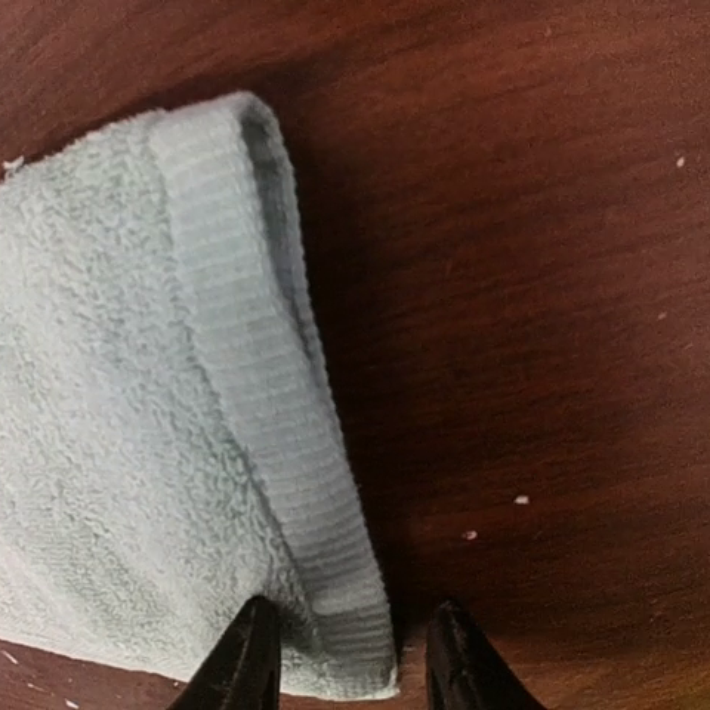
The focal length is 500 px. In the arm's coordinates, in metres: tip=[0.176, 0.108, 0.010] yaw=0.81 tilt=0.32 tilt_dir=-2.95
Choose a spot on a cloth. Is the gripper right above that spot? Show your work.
Cloth: pixel (104, 457)
Where the gripper would land: (351, 620)
Offset right in the image ≈ -0.049 m
Offset up in the image ≈ 0.034 m
Image right, in the arm's axes = (cos(yaw), sin(yaw)) = (cos(0.81), sin(0.81)) = (0.689, 0.724)
Image up, in the arm's axes = (-sin(yaw), cos(yaw)) = (-0.724, 0.689)
Move = offset right × image right + offset up × image up = -0.049 × (0.689, 0.724) + 0.034 × (-0.724, 0.689) = (-0.058, -0.012) m
Goal = tip + move = (0.176, 0.108) + (-0.058, -0.012) = (0.118, 0.096) m
Distance to move = √((-0.058)² + (-0.012)²) = 0.059 m
Lined up (within 0.02 m)? 0.059 ≥ 0.02, so no
